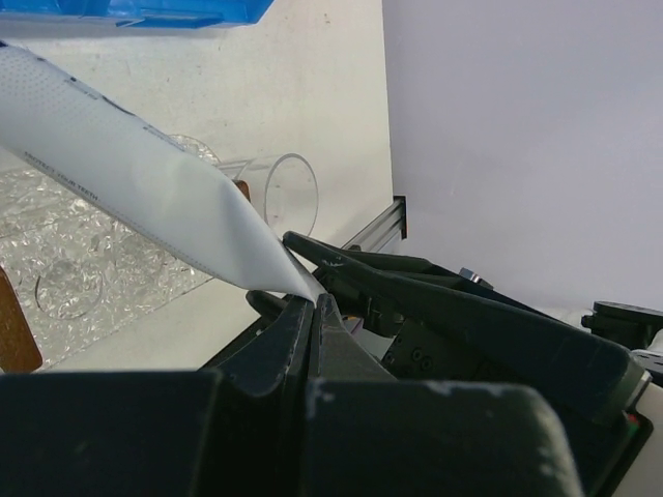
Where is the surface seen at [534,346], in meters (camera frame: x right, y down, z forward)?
(0.063, 0.029, 0.125)

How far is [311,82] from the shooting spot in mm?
514

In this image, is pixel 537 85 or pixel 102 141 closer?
pixel 102 141

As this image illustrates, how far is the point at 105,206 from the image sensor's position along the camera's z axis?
0.12 m

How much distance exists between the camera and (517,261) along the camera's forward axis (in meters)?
0.76

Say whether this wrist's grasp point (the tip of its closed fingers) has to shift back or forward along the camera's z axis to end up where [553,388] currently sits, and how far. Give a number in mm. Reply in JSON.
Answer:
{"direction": "back", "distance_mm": 31}

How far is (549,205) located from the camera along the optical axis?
69.0 cm

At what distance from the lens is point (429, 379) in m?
0.17

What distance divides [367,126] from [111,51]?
435mm

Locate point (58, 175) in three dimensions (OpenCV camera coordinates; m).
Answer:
(-0.080, -0.023, 0.119)

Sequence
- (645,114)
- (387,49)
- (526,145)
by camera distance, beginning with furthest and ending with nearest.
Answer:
(387,49), (526,145), (645,114)

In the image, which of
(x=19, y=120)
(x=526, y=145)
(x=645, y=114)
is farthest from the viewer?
(x=526, y=145)

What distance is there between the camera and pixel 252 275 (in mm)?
136

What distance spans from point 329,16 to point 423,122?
0.28m

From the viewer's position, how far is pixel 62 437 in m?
0.03

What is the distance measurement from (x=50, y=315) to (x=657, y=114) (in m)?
0.76

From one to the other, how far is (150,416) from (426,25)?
76.3cm

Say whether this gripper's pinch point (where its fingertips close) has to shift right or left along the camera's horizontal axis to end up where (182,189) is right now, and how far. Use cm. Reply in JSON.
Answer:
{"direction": "left", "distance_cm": 4.1}

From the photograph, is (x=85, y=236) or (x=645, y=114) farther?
(x=645, y=114)

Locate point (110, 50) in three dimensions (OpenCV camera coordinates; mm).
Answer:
(-160, -148, 294)

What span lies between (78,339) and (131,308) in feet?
0.15

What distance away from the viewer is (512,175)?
2.299 ft

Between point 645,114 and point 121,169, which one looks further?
point 645,114

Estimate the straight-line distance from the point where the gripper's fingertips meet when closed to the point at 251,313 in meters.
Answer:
0.34

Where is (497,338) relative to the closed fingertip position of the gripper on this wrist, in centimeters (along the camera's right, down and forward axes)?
(5.9, 1.0, -1.8)

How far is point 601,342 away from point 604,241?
676 mm

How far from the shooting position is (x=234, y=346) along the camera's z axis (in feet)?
1.50
